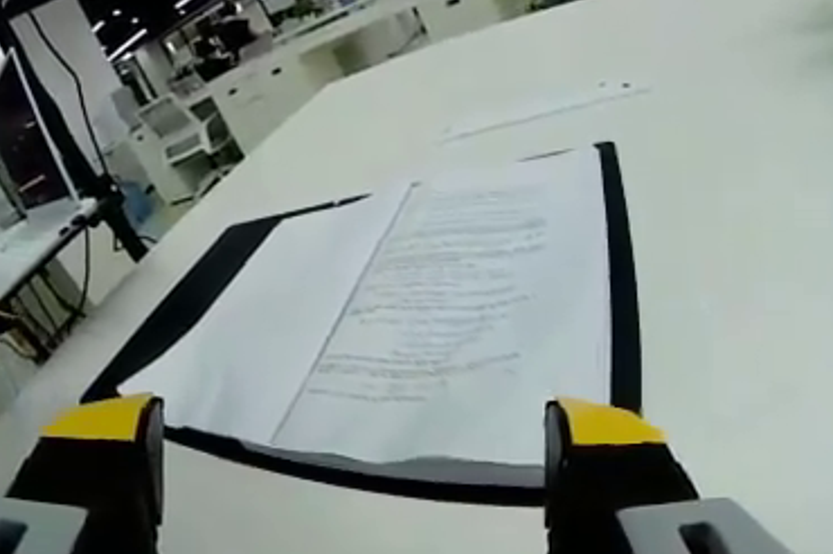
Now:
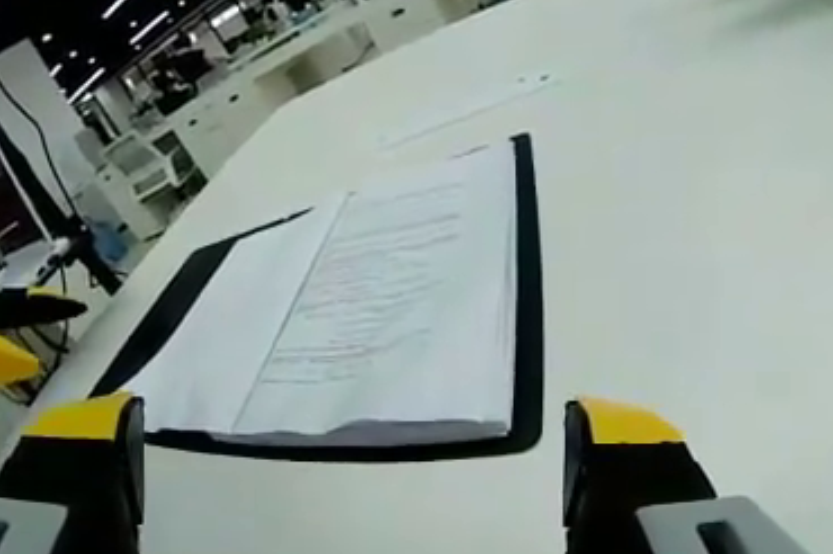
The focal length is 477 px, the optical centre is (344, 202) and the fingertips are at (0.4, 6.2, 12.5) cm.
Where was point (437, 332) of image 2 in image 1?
[525, 358]
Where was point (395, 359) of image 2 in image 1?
[474, 384]
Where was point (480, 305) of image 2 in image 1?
[572, 330]
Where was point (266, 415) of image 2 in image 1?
[315, 431]
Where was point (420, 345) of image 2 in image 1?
[505, 372]
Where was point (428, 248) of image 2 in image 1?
[509, 258]
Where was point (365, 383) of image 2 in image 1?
[438, 409]
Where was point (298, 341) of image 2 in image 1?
[353, 347]
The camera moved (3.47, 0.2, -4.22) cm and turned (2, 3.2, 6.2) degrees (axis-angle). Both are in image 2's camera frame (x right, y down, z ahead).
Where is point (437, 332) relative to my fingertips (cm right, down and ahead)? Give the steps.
Same point in image 1: (525, 358)
Lens distortion: too large to triangulate
Depth ≈ 27.1 cm
Right of the camera ≈ 5.5 cm
Down from the camera ≈ 7.7 cm
Offset = (right, down, depth) - fingertips = (5.5, 7.7, 27.1) - (0.4, 6.2, 12.5) = (5.1, 1.5, 14.6) cm
Is that point where the fingertips would close? no
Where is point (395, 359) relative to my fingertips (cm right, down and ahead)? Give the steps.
Same point in image 1: (474, 384)
Lens distortion: too large to triangulate
Depth ≈ 27.1 cm
Right of the camera ≈ 3.0 cm
Down from the camera ≈ 9.3 cm
Offset = (right, down, depth) - fingertips = (3.0, 9.3, 27.1) - (0.4, 6.2, 12.5) = (2.6, 3.1, 14.6) cm
Is that point where the fingertips would close? no
